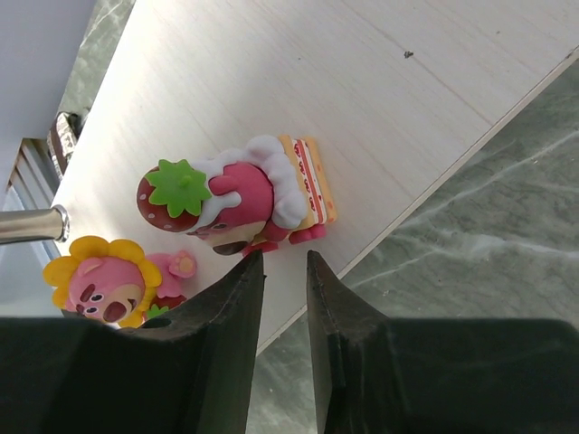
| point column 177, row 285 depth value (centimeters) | 18.9 |
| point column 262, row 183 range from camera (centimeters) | 12.7 |
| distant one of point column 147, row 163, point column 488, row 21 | point column 147, row 163 |
